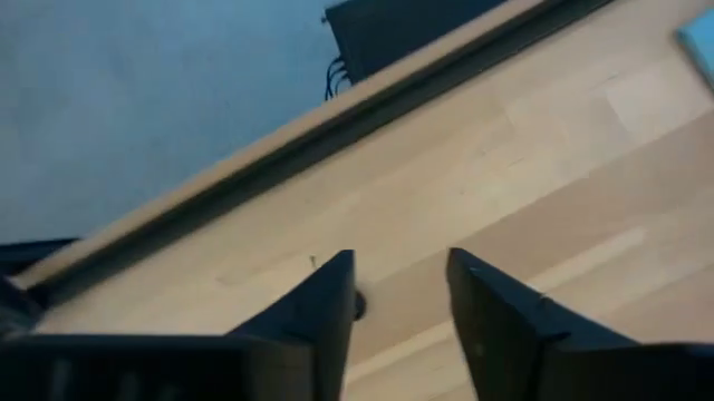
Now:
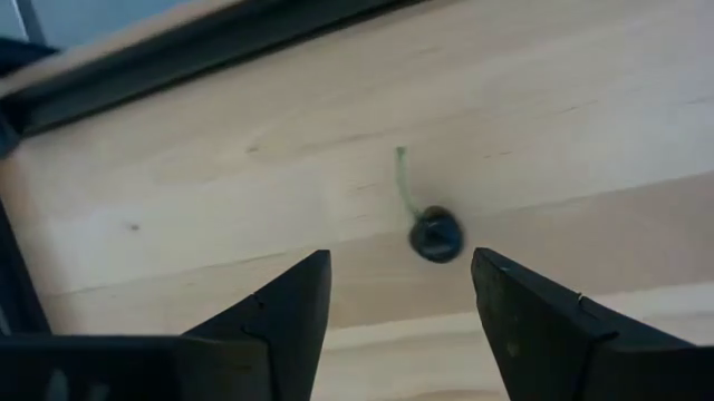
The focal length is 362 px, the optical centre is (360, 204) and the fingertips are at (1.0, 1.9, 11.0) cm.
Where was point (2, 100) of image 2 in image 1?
[29, 290]
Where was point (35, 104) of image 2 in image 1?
[55, 285]
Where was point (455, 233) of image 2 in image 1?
[361, 301]
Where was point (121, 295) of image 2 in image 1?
out of view
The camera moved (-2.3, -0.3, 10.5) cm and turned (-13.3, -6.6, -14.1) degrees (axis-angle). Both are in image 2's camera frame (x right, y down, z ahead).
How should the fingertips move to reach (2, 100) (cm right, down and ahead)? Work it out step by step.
In image 1: (29, 290)
Lens distortion: small
Without the rotation = (29, 290) rotated by (13.3, 6.6, 14.1) degrees = (99, 131)
Disparity in x = 99 - 2 = 97 px
Pixels from centre = 99 - 360 = -261 px
Depth = (focal length * move right - pixels from centre * move ahead) / disparity = (362 * (-2.3) - (-261) * 10.5) / 97 = (-832.6 - (-2740.5)) / 97 = 1907.9 / 97 = 19.7 cm
Right of the camera ≈ -19.7 cm
Down from the camera ≈ -5.7 cm
From the fingertips = (right, down, depth) - fingertips = (-19.7, -5.7, 19.7) - (1.0, 1.9, 11.0) = (-20.7, -7.6, 8.7) cm
Between the fingers? no
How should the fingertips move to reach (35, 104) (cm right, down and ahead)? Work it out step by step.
In image 1: (55, 285)
Lens distortion: small
Without the rotation = (55, 285) rotated by (13.3, 6.6, 14.1) degrees = (121, 132)
Disparity in x = 121 - 35 = 86 px
Pixels from centre = 121 - 360 = -239 px
Depth = (focal length * move right - pixels from centre * move ahead) / disparity = (362 * (-2.3) - (-239) * 10.5) / 86 = (-832.6 - (-2509.5)) / 86 = 1676.9 / 86 = 19.5 cm
Right of the camera ≈ -17.7 cm
Down from the camera ≈ -5.5 cm
From the fingertips = (right, down, depth) - fingertips = (-17.7, -5.5, 19.5) - (1.0, 1.9, 11.0) = (-18.7, -7.4, 8.5) cm
Between the fingers? no
